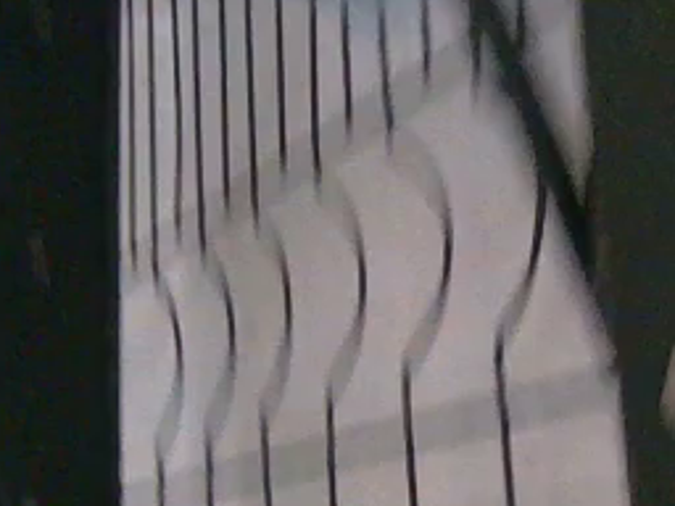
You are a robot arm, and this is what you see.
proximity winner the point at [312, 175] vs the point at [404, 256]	The point at [404, 256]
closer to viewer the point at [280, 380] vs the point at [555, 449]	The point at [555, 449]
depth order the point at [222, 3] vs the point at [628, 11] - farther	The point at [222, 3]
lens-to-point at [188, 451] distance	40.9 cm
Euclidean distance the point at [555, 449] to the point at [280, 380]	13.2 cm
